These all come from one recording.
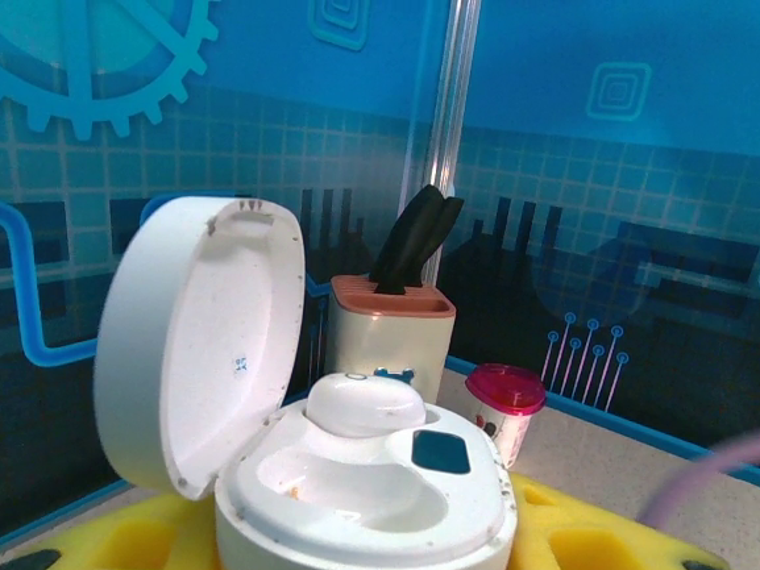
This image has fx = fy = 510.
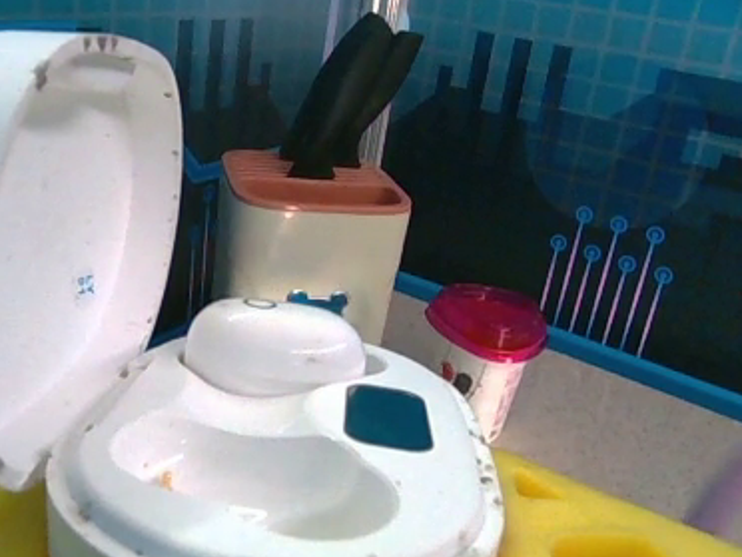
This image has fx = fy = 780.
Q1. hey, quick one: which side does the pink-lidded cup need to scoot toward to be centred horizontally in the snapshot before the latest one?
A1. Left.

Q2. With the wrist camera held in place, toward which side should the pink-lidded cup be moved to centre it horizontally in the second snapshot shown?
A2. Left.

